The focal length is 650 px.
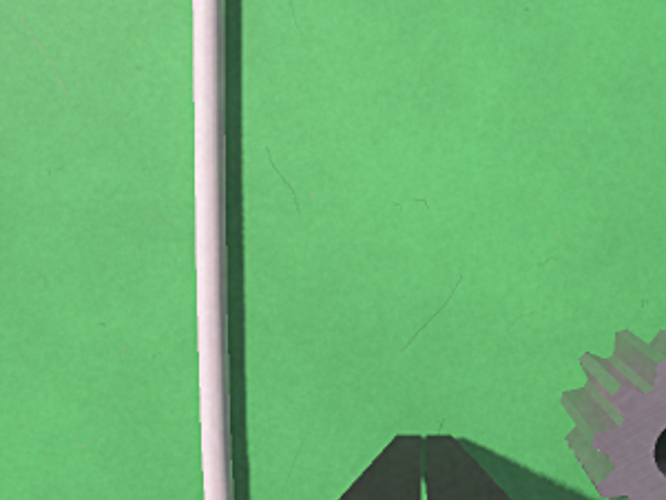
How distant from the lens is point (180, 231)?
14.9 centimetres

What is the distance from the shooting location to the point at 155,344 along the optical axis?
0.15m

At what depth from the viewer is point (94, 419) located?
0.16 meters

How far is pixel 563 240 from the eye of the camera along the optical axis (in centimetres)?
14.1

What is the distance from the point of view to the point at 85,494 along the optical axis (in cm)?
15.9
